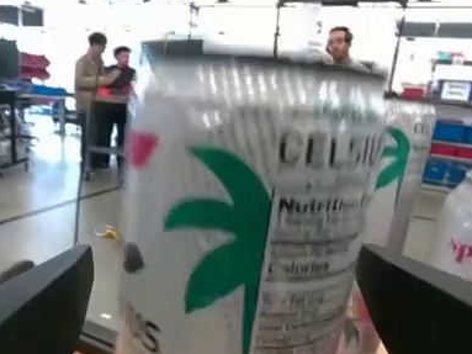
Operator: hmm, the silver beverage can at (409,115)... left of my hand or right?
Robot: right
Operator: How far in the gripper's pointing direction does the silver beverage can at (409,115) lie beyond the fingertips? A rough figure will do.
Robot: roughly 4 in
